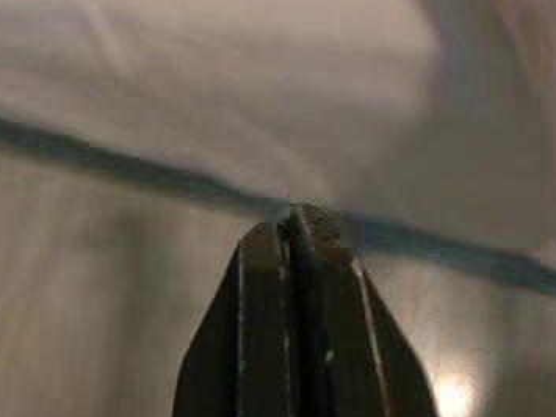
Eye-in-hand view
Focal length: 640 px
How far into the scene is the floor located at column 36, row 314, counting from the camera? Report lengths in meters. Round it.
0.78m.
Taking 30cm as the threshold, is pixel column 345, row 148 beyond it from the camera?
Yes.
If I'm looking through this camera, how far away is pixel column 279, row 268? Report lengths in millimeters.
86mm.
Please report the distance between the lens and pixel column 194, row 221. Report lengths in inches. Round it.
30in.
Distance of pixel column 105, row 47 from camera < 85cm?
Yes.
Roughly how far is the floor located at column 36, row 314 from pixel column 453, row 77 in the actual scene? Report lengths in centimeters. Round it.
63cm.
